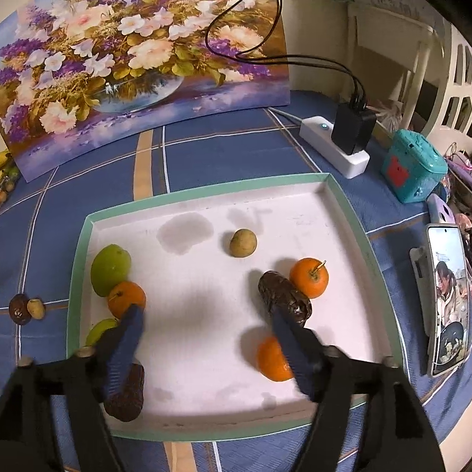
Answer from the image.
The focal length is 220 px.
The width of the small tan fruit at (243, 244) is 1.0 inches.
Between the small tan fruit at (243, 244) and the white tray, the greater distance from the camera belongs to the small tan fruit.
